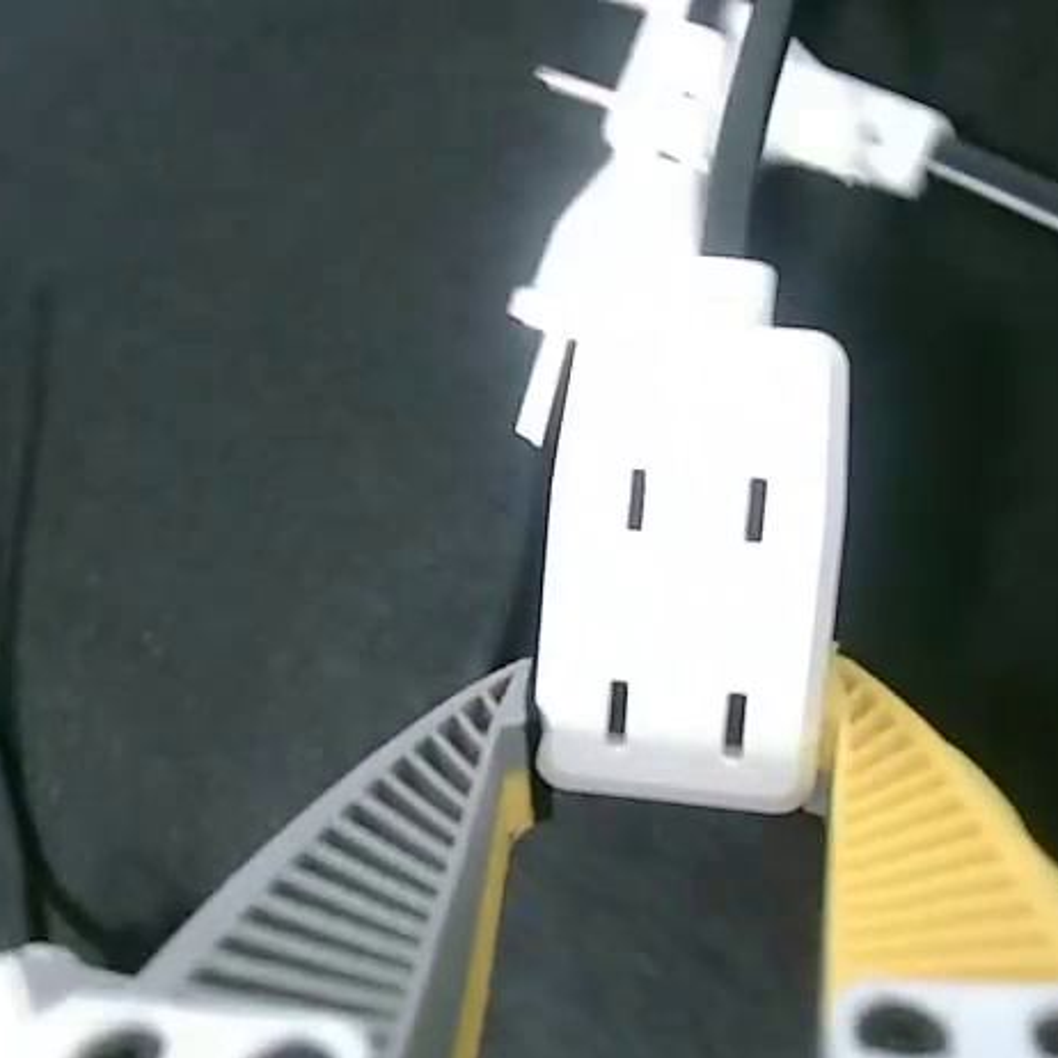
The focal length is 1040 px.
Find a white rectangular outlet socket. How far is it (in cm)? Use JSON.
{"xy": [701, 459], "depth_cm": 10.2}
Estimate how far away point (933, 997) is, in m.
0.073
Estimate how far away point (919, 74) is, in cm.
12.6
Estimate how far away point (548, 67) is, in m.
0.151
